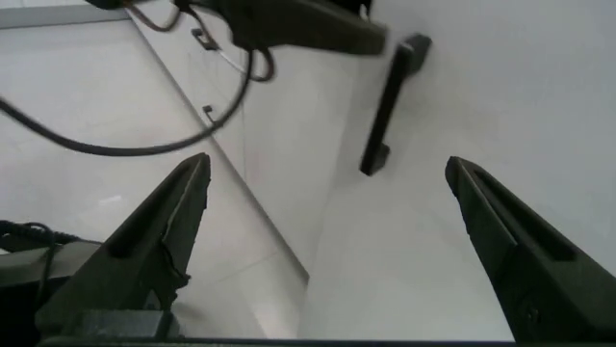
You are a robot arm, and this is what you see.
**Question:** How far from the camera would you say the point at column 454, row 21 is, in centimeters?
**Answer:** Looks like 24.9 cm.

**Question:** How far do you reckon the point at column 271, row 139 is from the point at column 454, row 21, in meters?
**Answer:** Looks like 0.402 m.

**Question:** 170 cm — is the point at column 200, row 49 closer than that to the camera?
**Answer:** Yes.

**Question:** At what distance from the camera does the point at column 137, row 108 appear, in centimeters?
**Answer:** Roughly 123.2 cm.

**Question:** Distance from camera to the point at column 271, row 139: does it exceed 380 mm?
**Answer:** Yes.

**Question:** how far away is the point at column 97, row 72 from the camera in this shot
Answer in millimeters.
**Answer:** It's about 1385 mm away.

